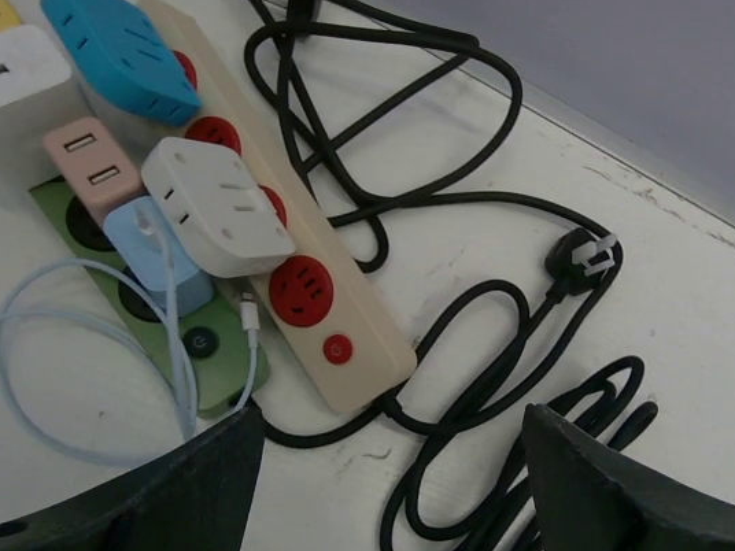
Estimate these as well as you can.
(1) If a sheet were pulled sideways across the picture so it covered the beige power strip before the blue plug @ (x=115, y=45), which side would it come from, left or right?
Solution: Right
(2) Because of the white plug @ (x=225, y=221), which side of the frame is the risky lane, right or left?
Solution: Left
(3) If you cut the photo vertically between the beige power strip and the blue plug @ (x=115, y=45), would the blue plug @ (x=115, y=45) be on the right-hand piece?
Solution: No
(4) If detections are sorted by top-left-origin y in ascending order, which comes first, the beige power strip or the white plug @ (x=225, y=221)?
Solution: The white plug
